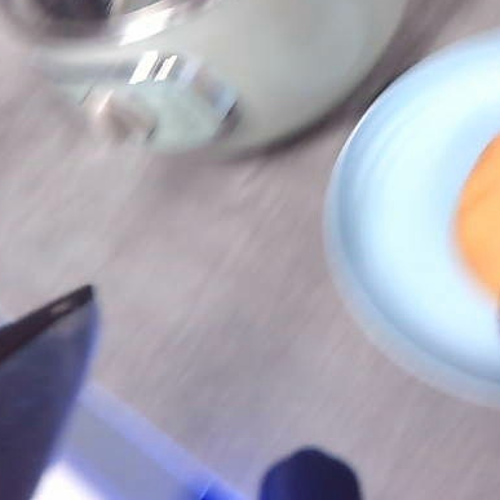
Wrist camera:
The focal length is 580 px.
the depth at the light-blue plate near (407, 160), in centimetres?
Answer: 34.0
Horizontally speaking, is the light-blue plate right of the tool tip?
Answer: yes
